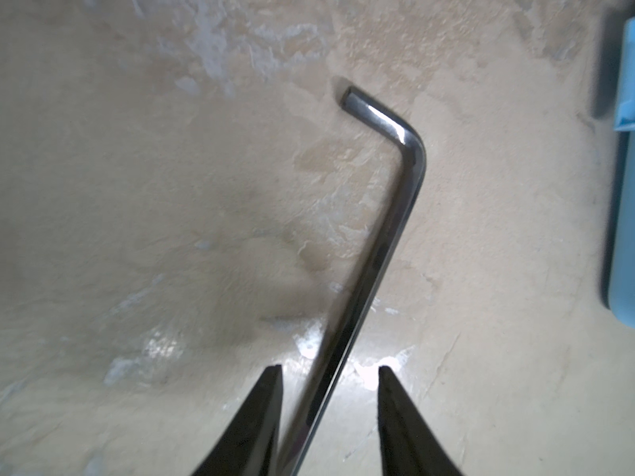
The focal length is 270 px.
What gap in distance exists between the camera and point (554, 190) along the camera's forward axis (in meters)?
0.137

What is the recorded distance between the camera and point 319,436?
0.126 meters

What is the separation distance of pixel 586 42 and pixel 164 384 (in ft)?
0.811

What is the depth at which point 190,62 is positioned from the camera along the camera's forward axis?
0.094 meters

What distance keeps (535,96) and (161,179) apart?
0.173 metres

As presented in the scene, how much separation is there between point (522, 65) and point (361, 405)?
0.171m

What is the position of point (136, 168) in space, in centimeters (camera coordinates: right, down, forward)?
(-6.3, -2.3, 9.5)

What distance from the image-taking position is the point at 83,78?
0.088 m

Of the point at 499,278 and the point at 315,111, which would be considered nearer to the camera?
the point at 315,111

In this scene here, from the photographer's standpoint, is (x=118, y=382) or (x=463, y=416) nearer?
(x=118, y=382)

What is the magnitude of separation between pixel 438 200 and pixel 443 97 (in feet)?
0.141

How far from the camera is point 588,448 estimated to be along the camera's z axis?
172mm

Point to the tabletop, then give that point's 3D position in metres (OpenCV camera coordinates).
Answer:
(126,206), at (-0.066, -0.011, 0.096)

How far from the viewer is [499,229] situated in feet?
0.436

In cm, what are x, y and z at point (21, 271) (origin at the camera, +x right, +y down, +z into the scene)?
(-9.7, 1.0, 9.2)

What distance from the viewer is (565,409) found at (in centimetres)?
16.1

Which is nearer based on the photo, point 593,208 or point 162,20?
point 162,20

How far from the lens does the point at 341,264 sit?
4.58 inches

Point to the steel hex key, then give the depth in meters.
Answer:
(374, 256), 0.115 meters
